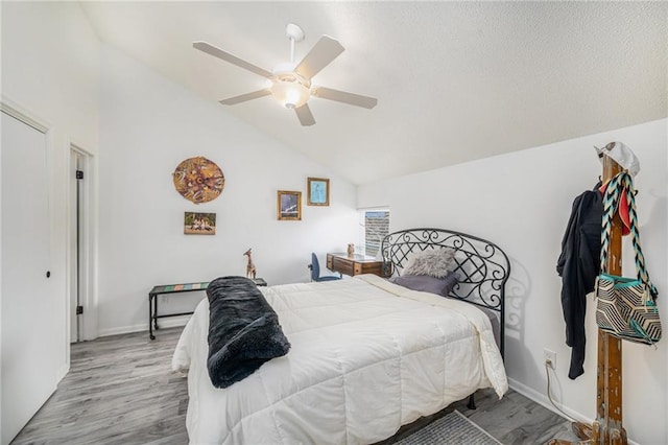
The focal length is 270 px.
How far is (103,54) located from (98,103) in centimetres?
58

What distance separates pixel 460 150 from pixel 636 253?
1.44 meters

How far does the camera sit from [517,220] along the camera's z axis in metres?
2.18

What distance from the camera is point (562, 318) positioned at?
6.26 ft

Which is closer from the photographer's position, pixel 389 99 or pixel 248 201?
pixel 389 99

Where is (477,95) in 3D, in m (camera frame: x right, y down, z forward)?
(1.00, -0.88, 1.85)

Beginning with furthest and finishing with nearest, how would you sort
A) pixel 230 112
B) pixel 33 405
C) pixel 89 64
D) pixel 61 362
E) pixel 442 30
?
pixel 230 112 > pixel 89 64 > pixel 61 362 > pixel 33 405 > pixel 442 30

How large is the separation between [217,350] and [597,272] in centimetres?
216

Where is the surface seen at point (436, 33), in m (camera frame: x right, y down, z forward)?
(0.59, -1.09, 1.54)

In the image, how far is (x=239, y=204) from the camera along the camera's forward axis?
374 centimetres

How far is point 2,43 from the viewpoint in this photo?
1.60 metres

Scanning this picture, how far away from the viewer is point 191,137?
3480mm

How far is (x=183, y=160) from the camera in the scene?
11.3ft

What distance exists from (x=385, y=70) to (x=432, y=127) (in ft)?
2.31

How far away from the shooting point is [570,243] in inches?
64.6

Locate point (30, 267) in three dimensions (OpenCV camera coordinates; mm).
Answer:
(-2074, 311, 1818)

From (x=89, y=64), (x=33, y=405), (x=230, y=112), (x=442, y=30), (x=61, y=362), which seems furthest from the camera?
(x=230, y=112)

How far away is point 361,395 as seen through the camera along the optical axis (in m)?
1.35

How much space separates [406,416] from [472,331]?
701 millimetres

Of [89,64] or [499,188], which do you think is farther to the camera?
[89,64]

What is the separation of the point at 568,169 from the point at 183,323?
4306 millimetres

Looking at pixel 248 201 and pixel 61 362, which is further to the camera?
pixel 248 201

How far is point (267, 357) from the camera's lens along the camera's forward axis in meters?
1.21
